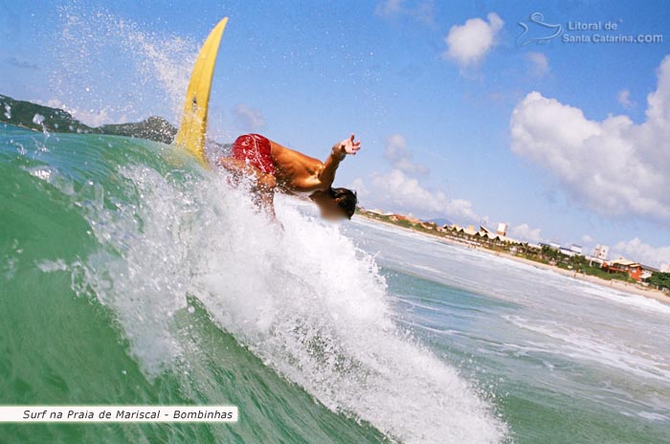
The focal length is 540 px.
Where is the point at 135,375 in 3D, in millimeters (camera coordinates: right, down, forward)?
(-869, 669, 2355)

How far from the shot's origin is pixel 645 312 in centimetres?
2719

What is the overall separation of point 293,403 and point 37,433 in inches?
75.2

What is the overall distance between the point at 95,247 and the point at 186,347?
71cm

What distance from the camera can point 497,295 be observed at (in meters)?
15.0

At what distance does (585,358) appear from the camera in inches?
327

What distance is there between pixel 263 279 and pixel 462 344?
3905mm

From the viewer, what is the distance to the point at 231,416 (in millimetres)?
2811

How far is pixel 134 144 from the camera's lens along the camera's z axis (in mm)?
5172

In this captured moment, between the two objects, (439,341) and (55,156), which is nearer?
(55,156)

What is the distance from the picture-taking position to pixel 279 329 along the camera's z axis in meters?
4.05

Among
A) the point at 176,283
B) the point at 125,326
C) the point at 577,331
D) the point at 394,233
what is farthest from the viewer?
the point at 394,233

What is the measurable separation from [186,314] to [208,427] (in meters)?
0.91

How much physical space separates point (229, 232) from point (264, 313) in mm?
720

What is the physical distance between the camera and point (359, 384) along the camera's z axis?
162 inches

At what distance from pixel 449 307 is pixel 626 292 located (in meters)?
53.8

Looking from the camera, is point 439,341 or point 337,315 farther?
point 439,341

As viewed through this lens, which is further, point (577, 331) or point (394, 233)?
point (394, 233)

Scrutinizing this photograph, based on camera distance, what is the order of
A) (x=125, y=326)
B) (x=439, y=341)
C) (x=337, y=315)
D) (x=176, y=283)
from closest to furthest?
(x=125, y=326) < (x=176, y=283) < (x=337, y=315) < (x=439, y=341)

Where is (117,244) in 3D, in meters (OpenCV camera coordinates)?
(-1.14, 0.12, 2.84)

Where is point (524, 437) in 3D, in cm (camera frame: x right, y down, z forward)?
(151, 173, 433)

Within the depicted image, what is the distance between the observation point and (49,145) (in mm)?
4438

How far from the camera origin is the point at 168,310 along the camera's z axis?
2.84 metres
